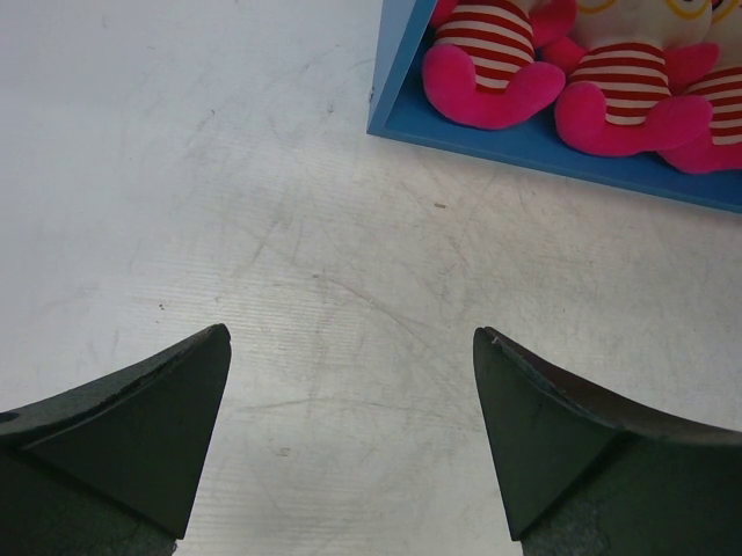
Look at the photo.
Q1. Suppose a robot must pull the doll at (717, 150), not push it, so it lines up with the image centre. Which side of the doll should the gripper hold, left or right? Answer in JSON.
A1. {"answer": "left"}

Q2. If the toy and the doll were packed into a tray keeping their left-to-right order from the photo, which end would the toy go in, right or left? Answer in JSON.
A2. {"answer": "left"}

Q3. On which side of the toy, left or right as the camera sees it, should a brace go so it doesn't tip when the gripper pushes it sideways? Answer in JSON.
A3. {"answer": "right"}

